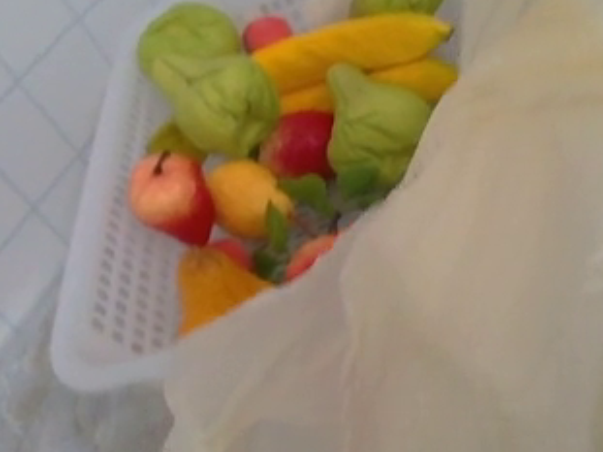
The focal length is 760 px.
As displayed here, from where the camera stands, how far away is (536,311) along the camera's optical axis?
0.07 m

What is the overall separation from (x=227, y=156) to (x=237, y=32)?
0.11m

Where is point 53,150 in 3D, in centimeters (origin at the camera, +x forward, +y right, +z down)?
(62.7, -20.0, -6.1)

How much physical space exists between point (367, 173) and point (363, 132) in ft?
0.08

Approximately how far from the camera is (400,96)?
1.521 feet

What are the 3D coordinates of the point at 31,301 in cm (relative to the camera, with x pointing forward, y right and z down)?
(62.6, -21.7, 6.1)

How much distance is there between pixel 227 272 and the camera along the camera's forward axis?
0.42 m

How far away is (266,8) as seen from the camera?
58.6 centimetres

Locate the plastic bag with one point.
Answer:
(543,354)

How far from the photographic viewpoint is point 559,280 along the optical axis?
0.07 metres

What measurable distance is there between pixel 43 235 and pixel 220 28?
0.23 m

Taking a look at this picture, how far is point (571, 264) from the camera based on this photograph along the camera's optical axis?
2.58 inches

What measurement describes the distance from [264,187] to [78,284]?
13.3 centimetres

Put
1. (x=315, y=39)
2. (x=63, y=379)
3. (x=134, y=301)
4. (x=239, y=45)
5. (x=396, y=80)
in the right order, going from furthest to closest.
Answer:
1. (x=239, y=45)
2. (x=315, y=39)
3. (x=396, y=80)
4. (x=134, y=301)
5. (x=63, y=379)

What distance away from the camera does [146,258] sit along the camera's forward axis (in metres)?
0.47

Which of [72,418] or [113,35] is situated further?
[113,35]

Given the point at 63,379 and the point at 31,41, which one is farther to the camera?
the point at 31,41

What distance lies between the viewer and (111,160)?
1.610ft
